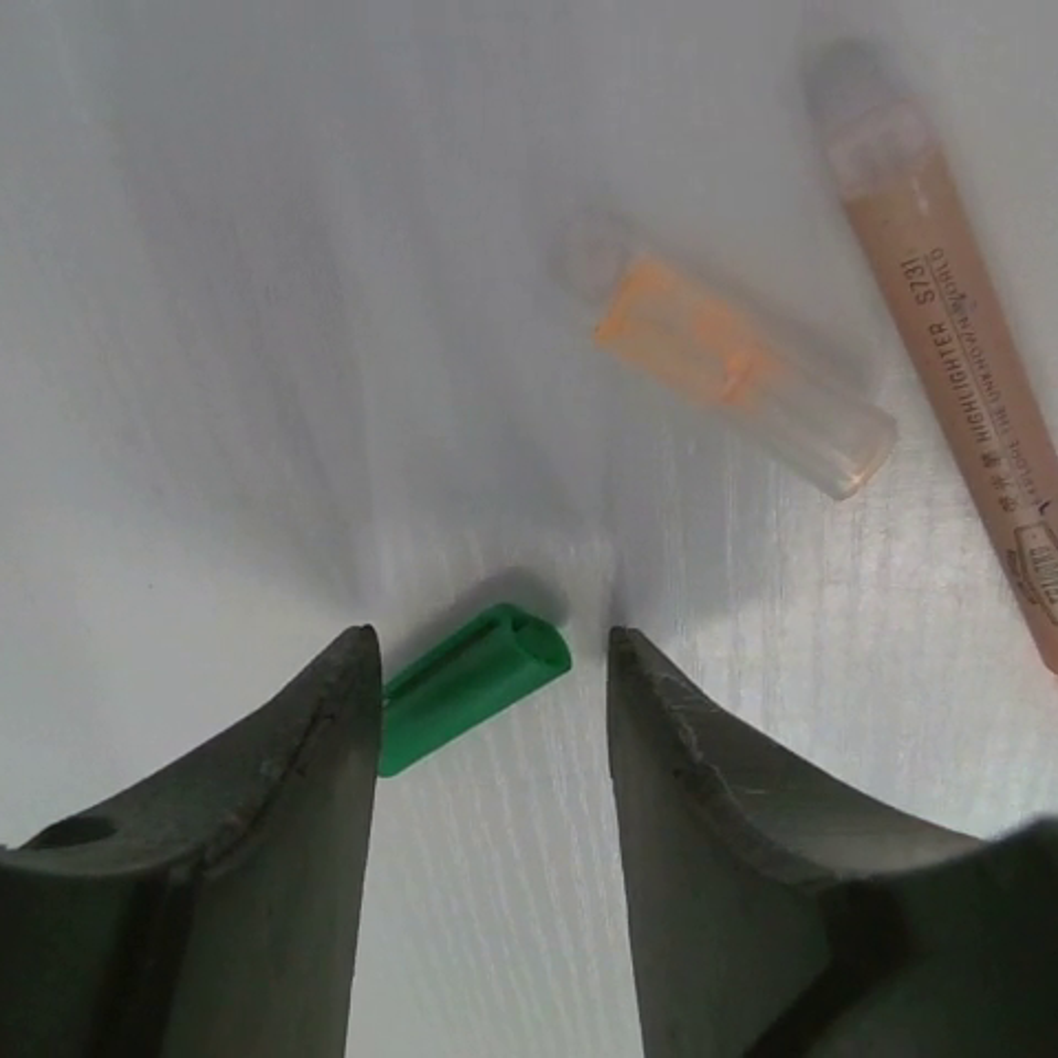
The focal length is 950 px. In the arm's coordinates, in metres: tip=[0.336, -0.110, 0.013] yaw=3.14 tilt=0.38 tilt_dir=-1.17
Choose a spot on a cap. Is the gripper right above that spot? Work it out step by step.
Cap: pixel (675, 329)
Going straight down, the gripper lands at: (493, 644)
Offset right in the picture ≈ 0.024 m
Offset up in the picture ≈ 0.052 m
Picture right, in the arm's axes = (cos(yaw), sin(yaw)) = (cos(3.14), sin(3.14)) = (-1.000, 0.002)
Picture up, in the arm's axes = (-sin(yaw), cos(yaw)) = (-0.002, -1.000)
Move = offset right * picture right + offset up * picture up = 0.024 * (-1.000, 0.002) + 0.052 * (-0.002, -1.000) = (-0.024, -0.052) m
Target = tip + move = (0.336, -0.110) + (-0.024, -0.052) = (0.312, -0.162) m
Distance to move = sqrt((-0.024)^2 + (-0.052)^2) = 0.057 m
Lined up (within 0.02 m)? 0.057 >= 0.02, so no
